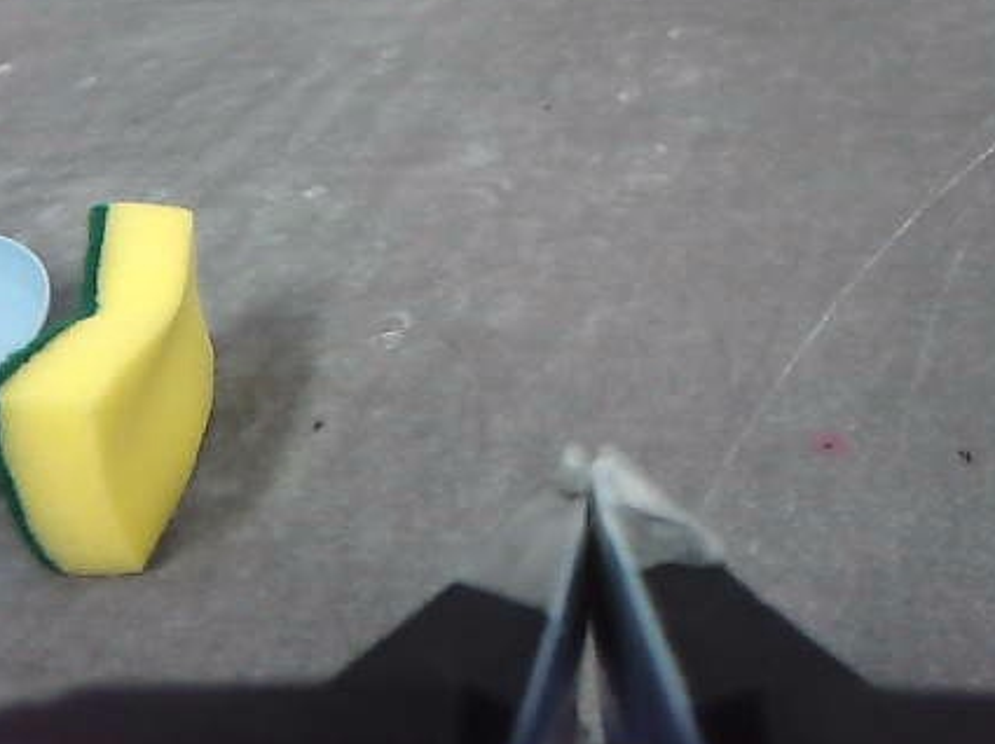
Checking: how far is the sponge from my camera right now? Roughly is fine. Say it as you would aloud. Twenty-six centimetres.
length the sponge please
Roughly is fine. Say it as you would aloud. Eleven centimetres.
